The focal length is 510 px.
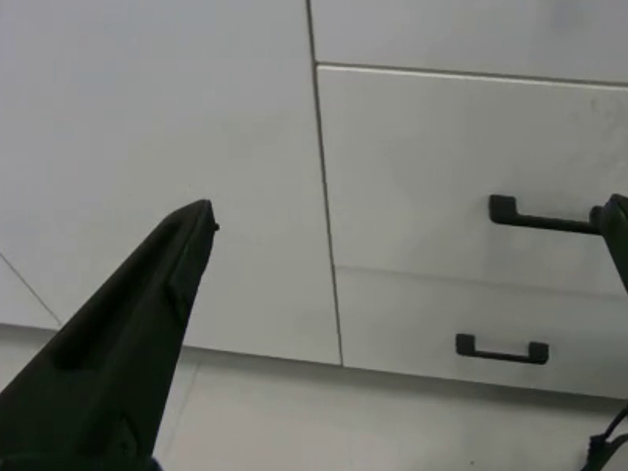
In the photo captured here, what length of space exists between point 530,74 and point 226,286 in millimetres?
351

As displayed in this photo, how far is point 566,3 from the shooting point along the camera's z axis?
0.257 meters

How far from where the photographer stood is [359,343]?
22.12 inches

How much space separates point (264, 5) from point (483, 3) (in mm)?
123

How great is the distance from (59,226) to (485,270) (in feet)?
1.305

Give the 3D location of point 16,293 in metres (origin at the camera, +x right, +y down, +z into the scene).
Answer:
(-0.346, 0.070, 0.643)

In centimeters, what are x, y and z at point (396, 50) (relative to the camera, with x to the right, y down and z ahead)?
(4.9, -10.8, 30.0)

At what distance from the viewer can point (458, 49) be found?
0.951 ft

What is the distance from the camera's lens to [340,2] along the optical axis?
0.946 ft

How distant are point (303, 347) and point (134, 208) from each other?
0.793ft

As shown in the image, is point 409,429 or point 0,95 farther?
point 409,429

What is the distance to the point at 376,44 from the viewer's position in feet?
0.986

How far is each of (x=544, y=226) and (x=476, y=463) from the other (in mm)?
400

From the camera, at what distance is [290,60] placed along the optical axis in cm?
32.2

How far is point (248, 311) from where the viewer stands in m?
0.555

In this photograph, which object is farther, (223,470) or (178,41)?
(223,470)

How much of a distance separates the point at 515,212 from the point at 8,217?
0.463 meters

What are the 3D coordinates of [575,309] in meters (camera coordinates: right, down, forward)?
(0.242, 0.069, 0.444)

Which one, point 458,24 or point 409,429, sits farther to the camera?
point 409,429

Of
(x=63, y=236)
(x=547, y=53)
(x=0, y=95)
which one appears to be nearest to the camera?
(x=547, y=53)

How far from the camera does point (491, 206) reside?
0.362 m

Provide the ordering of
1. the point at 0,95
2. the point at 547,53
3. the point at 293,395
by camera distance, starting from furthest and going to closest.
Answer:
the point at 293,395 → the point at 0,95 → the point at 547,53

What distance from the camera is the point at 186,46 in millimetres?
333
